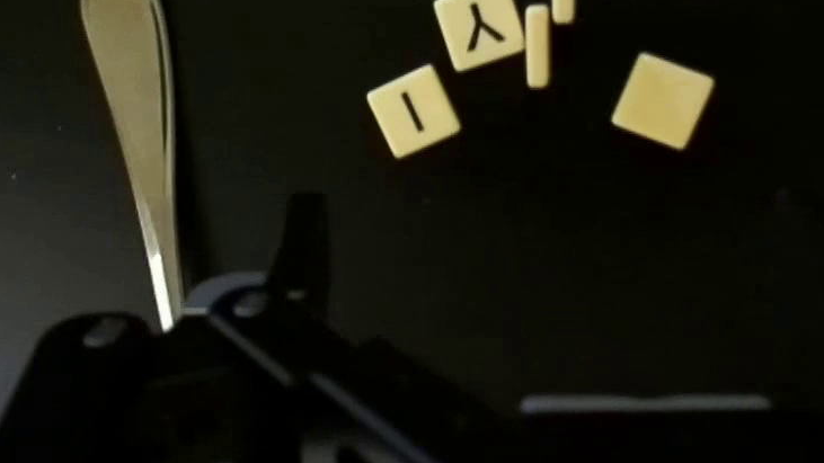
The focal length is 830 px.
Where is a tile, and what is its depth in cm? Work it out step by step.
Pixel: (477, 12)
Endpoints: (443, 37), (517, 11)
Size in pixels = √((517 − 443)² + (37 − 11)²) = 78 px
Physical size ≈ 1.9 cm
Depth = focal length × physical size ÷ size in pixels = 830 × 1.9 ÷ 78 = 20.2 cm
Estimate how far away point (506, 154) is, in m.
0.21
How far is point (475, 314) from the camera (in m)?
0.22
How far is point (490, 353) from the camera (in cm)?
22.0
